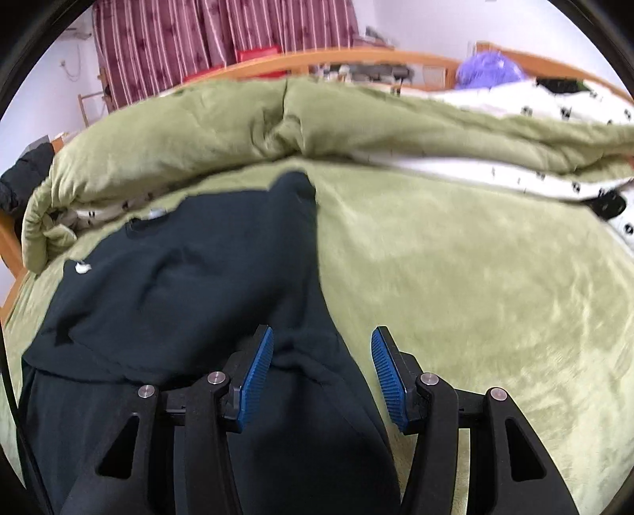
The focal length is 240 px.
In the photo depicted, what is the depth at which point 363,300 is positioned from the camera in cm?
20.7

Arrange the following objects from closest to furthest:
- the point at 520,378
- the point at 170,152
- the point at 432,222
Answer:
1. the point at 520,378
2. the point at 432,222
3. the point at 170,152

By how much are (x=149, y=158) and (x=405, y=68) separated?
75.48 inches

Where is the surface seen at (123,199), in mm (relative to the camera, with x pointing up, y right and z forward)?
(163, -457, 407)

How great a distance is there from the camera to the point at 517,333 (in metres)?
0.157

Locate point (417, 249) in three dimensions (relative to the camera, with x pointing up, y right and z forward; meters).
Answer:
(0.022, 0.100, 0.242)

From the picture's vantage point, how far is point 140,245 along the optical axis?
310 mm

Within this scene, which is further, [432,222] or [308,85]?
[308,85]

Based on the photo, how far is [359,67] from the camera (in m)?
1.294

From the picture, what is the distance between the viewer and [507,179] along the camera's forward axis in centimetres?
30.8

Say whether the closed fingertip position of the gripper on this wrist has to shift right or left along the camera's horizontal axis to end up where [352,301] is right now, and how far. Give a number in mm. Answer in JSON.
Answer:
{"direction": "right", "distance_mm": 25}

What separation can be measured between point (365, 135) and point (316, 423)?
39.3 cm

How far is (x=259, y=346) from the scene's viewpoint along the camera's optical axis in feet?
0.321

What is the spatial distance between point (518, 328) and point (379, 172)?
0.313 m

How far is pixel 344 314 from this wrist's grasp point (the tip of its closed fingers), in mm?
73

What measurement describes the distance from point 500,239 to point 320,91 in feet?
1.343

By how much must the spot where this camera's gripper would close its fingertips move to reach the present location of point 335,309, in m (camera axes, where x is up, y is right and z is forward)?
(0.003, 0.010, 0.075)

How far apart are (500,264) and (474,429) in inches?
8.43

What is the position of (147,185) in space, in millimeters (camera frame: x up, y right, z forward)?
(179, -365, 395)

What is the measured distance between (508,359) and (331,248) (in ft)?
0.666

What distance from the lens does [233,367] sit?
0.084 meters

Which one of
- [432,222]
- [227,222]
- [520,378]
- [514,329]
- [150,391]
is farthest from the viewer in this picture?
[227,222]

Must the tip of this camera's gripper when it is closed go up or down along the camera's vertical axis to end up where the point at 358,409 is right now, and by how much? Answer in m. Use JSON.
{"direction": "down", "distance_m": 0.048}

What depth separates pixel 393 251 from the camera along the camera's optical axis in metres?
0.244

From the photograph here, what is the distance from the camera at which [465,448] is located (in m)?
0.108

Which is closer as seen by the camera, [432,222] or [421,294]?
[421,294]
